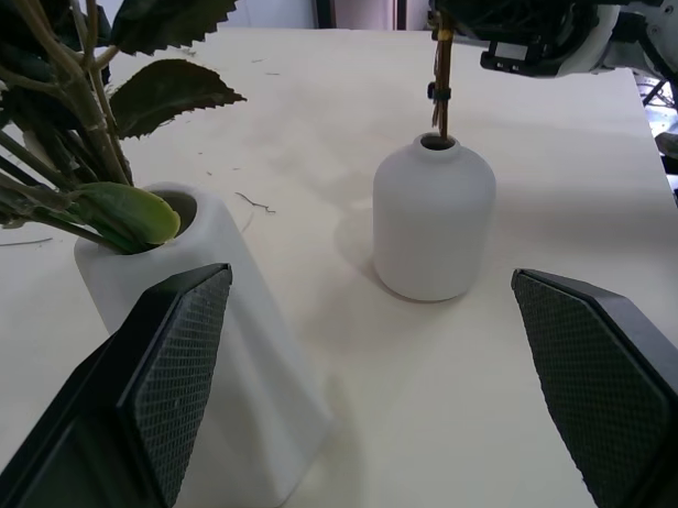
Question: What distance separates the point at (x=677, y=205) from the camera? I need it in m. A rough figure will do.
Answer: 0.34

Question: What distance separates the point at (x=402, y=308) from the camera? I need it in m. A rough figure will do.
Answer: 0.28

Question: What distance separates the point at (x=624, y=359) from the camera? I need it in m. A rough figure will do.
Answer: 0.06

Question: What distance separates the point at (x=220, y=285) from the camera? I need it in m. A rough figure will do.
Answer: 0.10

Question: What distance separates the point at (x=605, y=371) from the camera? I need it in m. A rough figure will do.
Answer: 0.07

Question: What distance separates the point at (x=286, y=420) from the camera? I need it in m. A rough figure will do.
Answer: 0.17

